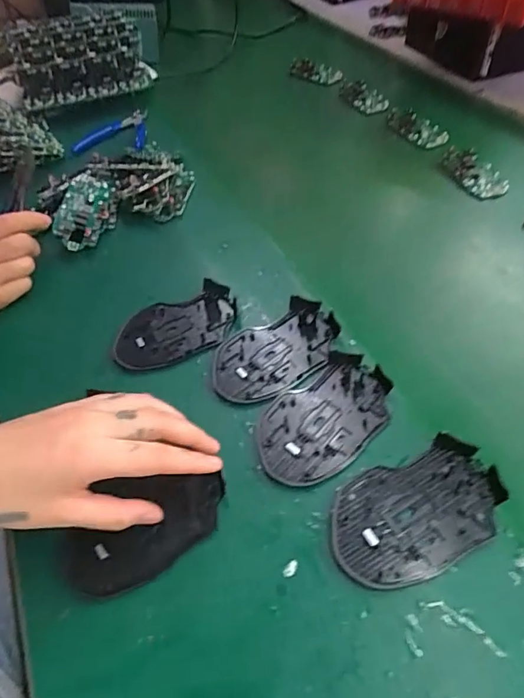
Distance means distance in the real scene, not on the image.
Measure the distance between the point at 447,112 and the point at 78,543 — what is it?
686 millimetres

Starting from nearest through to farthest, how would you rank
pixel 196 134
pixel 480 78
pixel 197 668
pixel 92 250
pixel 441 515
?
pixel 197 668
pixel 441 515
pixel 92 250
pixel 480 78
pixel 196 134

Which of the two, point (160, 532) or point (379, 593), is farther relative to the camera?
point (160, 532)

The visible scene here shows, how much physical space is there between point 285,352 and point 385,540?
0.169 metres

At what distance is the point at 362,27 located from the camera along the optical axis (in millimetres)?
1104

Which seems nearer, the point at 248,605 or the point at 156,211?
the point at 248,605

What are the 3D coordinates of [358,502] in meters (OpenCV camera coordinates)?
(0.065, 0.103, 0.318)

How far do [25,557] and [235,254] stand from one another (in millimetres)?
353

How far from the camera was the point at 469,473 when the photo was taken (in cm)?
31.8

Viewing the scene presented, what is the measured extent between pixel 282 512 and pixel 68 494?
13.8cm

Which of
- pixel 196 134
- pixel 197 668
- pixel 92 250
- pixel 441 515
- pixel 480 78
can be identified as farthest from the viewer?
pixel 196 134

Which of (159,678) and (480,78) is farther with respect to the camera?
(480,78)

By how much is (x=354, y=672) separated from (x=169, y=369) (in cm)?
25.4

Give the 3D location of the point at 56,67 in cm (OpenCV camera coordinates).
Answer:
(-30.0, -41.3, 69.3)

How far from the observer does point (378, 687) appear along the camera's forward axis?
0.257m

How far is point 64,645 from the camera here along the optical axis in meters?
0.285

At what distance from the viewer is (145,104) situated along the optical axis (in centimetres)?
71.5

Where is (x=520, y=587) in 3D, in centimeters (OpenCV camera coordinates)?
(15.4, 14.2, 28.2)

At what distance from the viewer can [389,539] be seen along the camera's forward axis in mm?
300

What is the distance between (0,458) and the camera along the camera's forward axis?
0.267 m

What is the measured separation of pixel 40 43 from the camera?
71.3 cm

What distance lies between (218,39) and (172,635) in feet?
3.365

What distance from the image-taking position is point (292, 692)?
0.259 m
